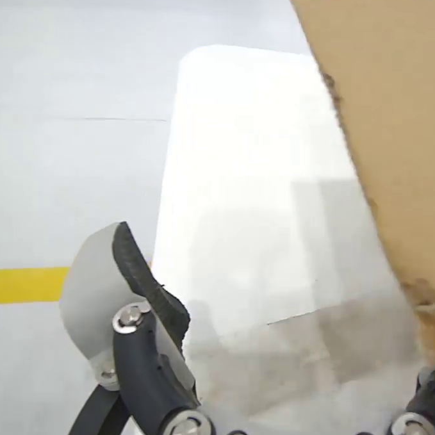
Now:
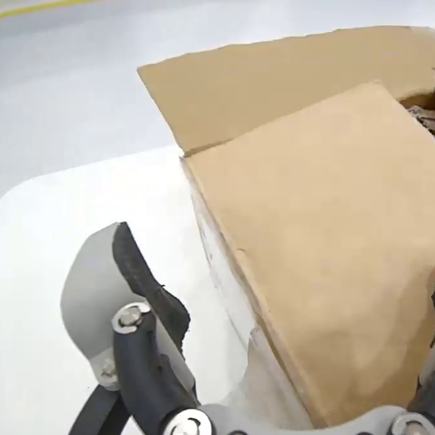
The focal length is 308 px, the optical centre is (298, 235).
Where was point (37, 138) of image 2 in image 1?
[156, 61]
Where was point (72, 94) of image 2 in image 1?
[197, 33]
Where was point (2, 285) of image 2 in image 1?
[187, 117]
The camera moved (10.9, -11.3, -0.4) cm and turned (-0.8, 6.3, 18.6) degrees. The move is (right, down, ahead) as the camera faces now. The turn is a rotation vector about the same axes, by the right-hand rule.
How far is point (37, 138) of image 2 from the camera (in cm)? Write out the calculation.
Same point in image 1: (156, 61)
Lens distortion: too large to triangulate
Depth ≈ 117.9 cm
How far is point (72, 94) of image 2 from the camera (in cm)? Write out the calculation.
Same point in image 1: (197, 33)
Lens distortion: too large to triangulate
Depth ≈ 134.7 cm
